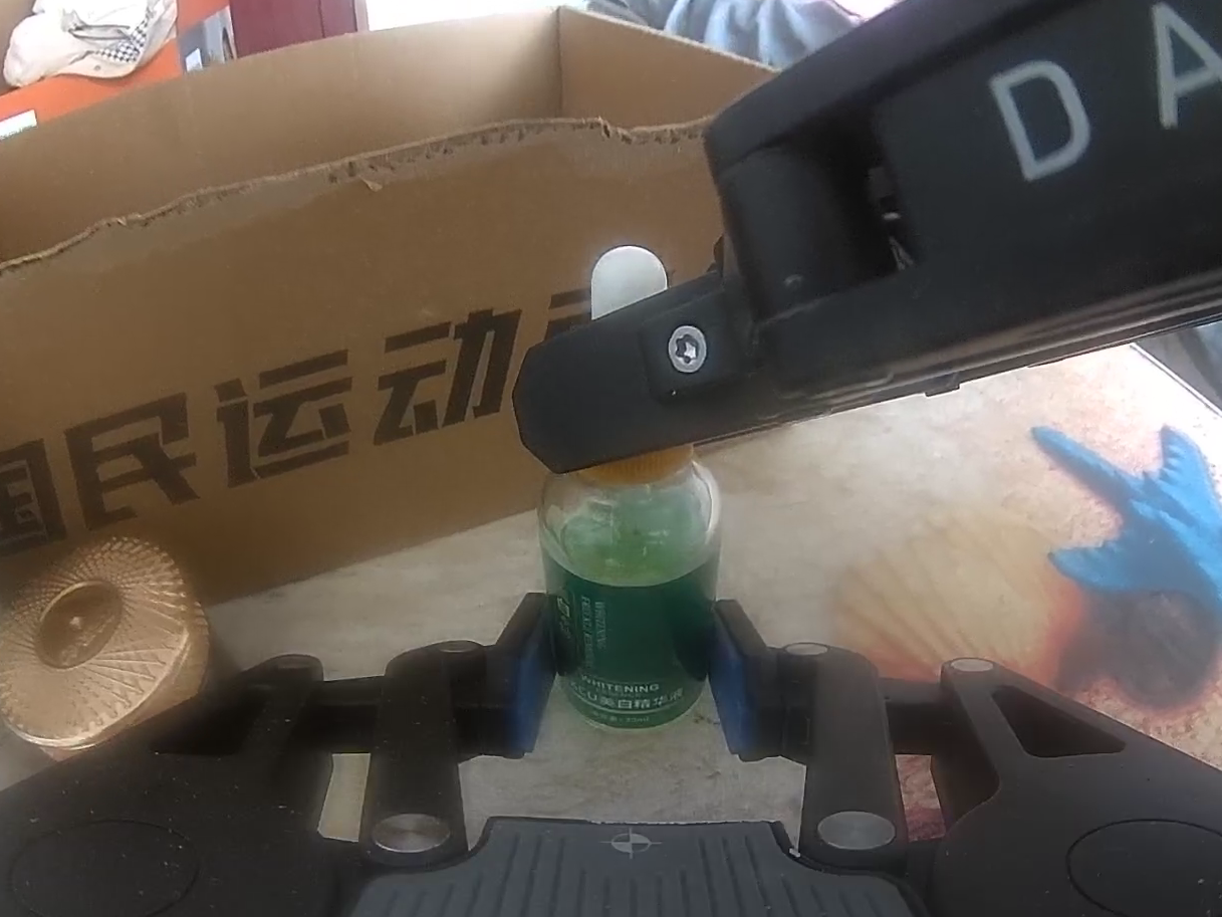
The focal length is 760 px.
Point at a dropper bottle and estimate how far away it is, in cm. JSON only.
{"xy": [630, 581], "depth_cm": 10.9}
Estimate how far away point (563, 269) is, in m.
0.16
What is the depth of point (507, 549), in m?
0.20
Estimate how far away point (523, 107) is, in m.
0.33
